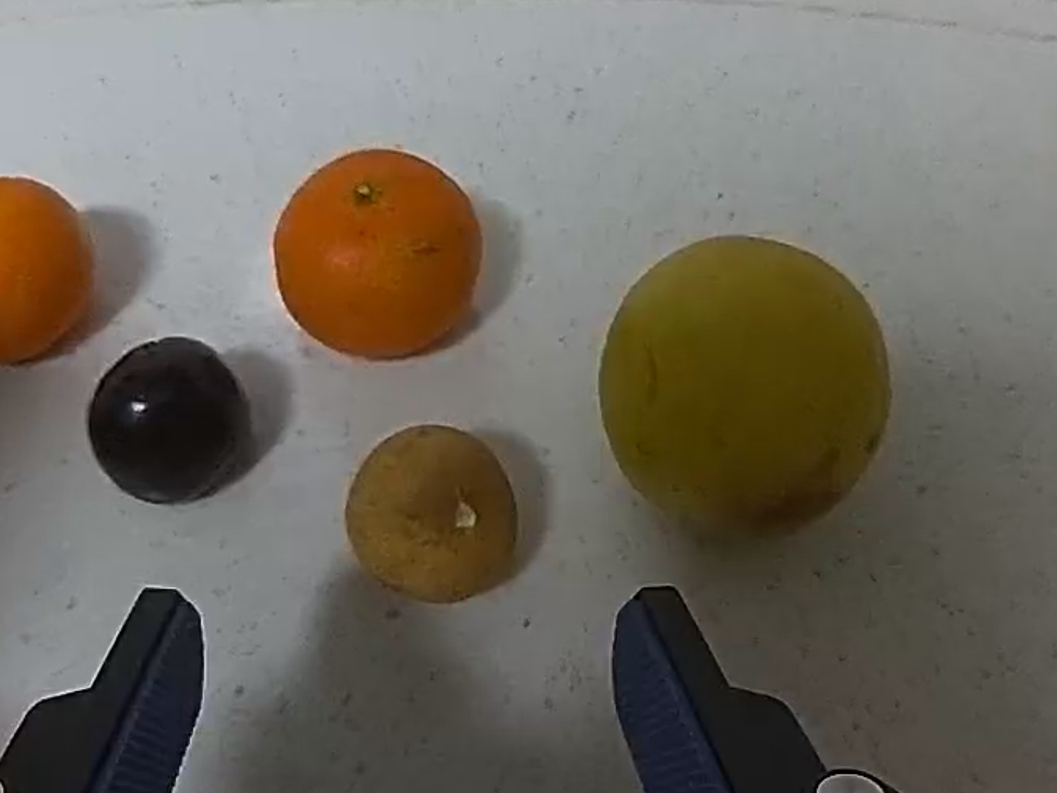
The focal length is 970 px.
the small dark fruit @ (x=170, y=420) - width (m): 0.029
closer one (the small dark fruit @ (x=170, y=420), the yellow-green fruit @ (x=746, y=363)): yellow-green fruit
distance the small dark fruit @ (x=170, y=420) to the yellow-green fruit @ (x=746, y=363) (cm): 9.7
